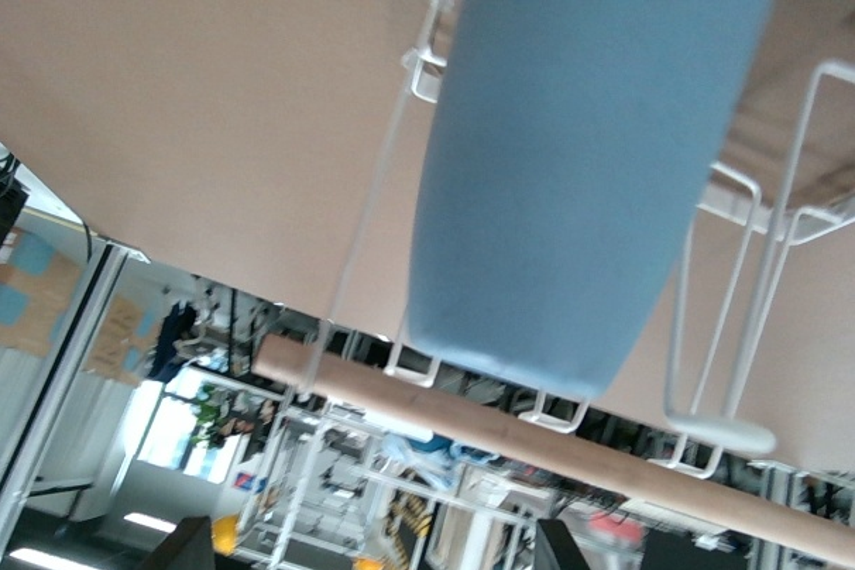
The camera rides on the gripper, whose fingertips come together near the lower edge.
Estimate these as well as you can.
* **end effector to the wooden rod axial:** 1.9 centimeters
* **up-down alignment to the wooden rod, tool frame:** 3.0 centimeters up
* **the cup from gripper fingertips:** 11.4 centimeters
